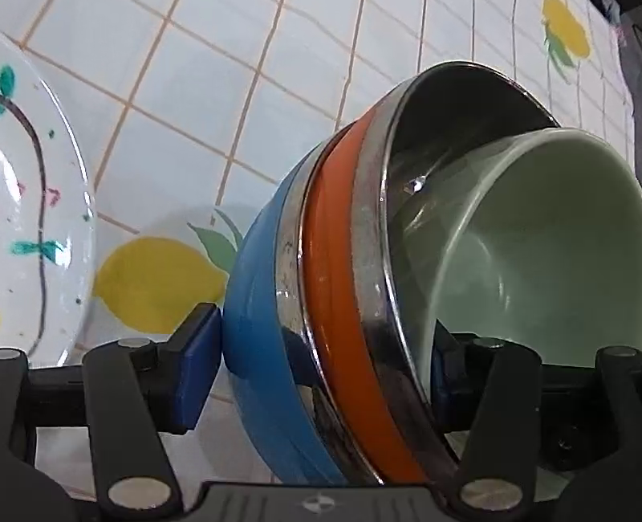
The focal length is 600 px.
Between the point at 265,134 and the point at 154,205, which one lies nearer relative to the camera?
the point at 154,205

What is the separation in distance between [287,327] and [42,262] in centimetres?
9.3

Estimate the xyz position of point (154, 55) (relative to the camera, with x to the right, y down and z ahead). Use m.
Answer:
(-0.071, -0.085, 0.235)

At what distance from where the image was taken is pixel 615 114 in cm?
53.5

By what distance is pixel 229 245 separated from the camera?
0.789 feet

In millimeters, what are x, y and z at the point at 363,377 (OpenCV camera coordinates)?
(8, 21, 108)

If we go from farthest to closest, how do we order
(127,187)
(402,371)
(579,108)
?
(579,108) → (127,187) → (402,371)

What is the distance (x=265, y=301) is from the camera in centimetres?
12.6

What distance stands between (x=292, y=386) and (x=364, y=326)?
0.021m

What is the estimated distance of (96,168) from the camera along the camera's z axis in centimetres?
21.1

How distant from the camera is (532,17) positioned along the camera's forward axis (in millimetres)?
462

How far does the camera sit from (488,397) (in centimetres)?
8.8

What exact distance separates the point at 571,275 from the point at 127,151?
16.6 cm

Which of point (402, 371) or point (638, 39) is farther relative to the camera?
point (638, 39)

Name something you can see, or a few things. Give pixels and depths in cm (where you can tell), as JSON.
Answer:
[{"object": "blue bowl", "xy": [266, 332], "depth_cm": 12.4}, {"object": "steel bowl", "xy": [444, 96]}, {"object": "pale green bowl", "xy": [546, 242], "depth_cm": 18.0}, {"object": "orange bowl", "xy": [338, 250], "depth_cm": 11.7}]

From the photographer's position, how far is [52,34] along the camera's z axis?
207mm

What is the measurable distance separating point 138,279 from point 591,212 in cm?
15.6

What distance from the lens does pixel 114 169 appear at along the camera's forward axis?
0.215 m
